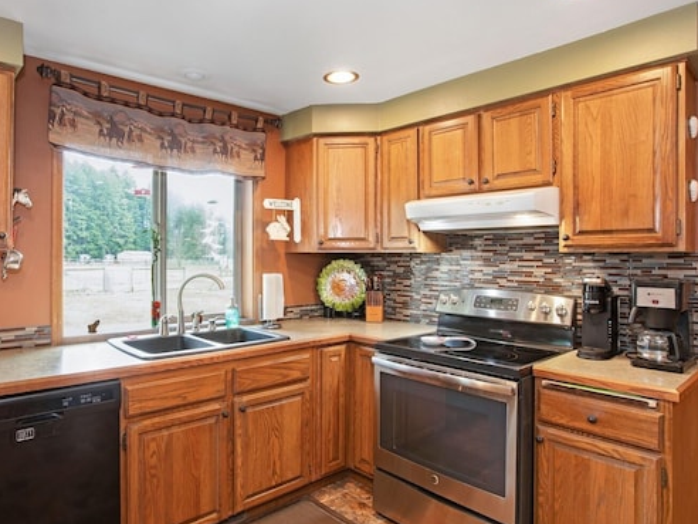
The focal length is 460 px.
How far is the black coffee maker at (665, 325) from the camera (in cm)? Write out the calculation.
Opposite edges: (661, 277), (661, 370)
Real span ~ 38.1 cm
Span in pixels = 370 - 277 = 93 px
Distance = focal length * real span / span in pixels = 460 * 38.1 / 93 = 188.5 cm
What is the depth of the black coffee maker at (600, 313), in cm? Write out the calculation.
Opposite edges: (602, 277), (597, 360)
Real span ~ 36.7 cm
Span in pixels = sqrt((602 - 597)**2 + (360 - 277)**2) = 83 px
Distance = focal length * real span / span in pixels = 460 * 36.7 / 83 = 203.4 cm
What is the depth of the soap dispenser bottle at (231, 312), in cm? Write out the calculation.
Opposite edges: (232, 297), (232, 328)
Real span ~ 19.1 cm
Span in pixels = 328 - 297 = 31 px
Distance = focal length * real span / span in pixels = 460 * 19.1 / 31 = 283.4 cm
